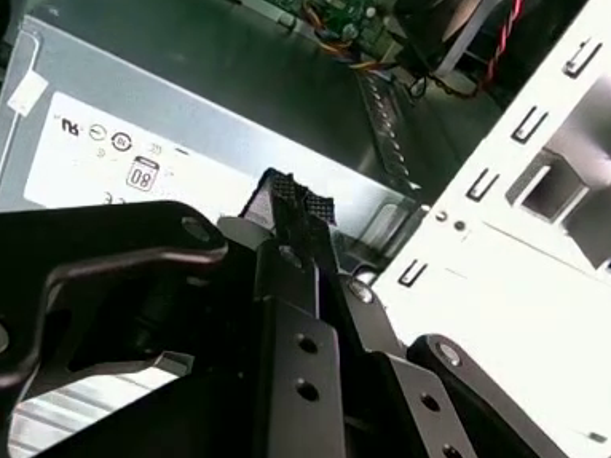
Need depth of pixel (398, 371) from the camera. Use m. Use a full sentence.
Pixel (398, 371) sits 0.099 metres from the camera.
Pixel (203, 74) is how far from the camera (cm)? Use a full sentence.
The depth of pixel (203, 74) is 21.5 centimetres.
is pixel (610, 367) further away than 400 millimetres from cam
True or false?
true
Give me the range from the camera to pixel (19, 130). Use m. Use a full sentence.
In this image, the depth of pixel (19, 130) is roughly 0.200 metres.
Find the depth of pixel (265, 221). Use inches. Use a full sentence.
From the viewpoint of this photo, pixel (265, 221) is 5.6 inches away.
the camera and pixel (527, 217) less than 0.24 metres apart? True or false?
false
